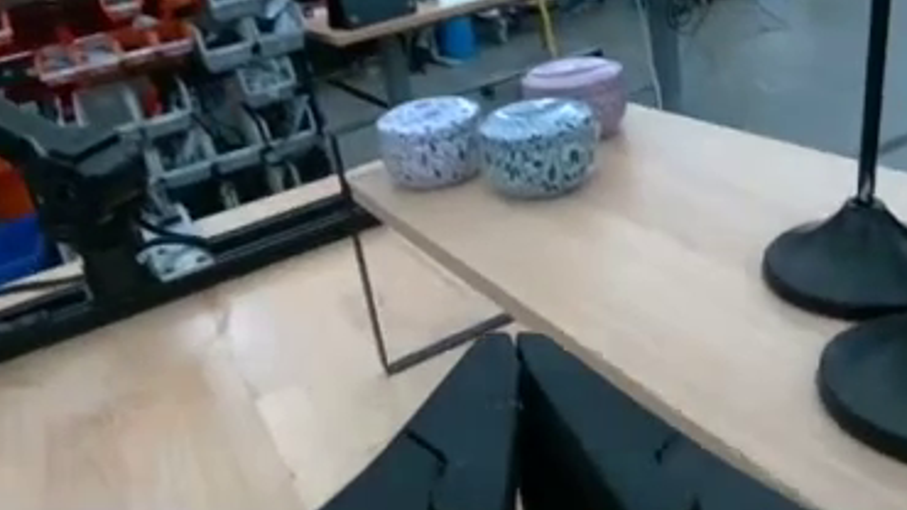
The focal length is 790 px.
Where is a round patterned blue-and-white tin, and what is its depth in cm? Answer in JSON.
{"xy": [538, 133], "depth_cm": 39.9}
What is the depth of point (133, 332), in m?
0.692
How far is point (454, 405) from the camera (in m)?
0.081
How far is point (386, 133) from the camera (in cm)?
45.3
